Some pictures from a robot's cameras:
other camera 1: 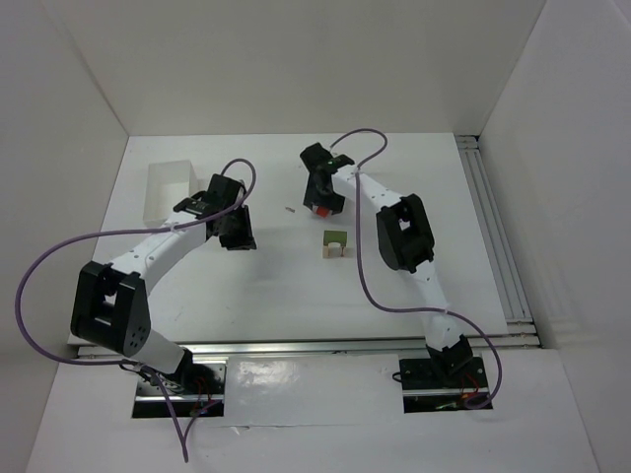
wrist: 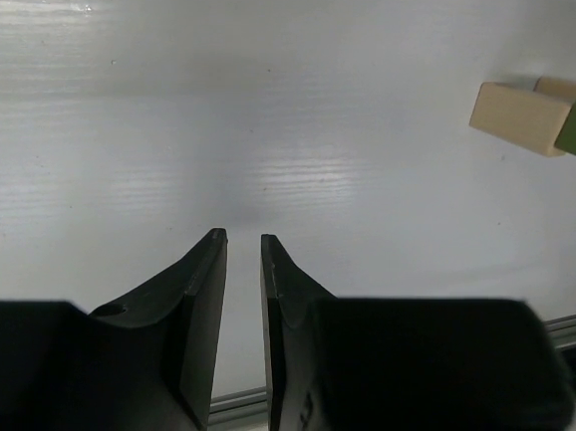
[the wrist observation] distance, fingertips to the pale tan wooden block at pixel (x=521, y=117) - 19 cm
